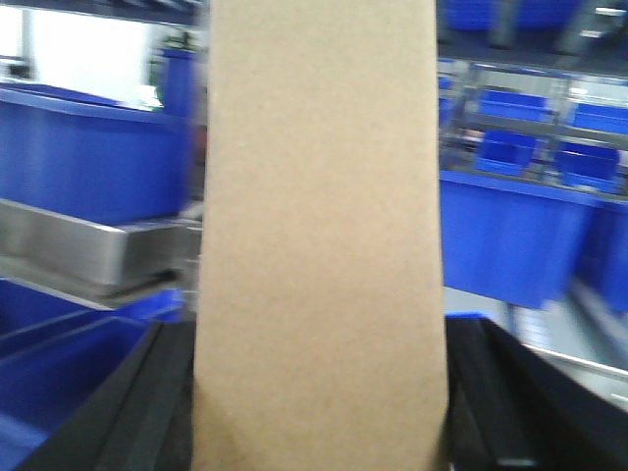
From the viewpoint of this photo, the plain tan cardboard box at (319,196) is 3.4 in away.
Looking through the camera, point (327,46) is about 3.5 in away.
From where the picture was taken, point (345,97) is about 3.5 in away.
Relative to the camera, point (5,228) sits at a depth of 26.0 in.
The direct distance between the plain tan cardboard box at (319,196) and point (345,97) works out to 0.7 in.
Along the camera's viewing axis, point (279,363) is 3.4 in out.
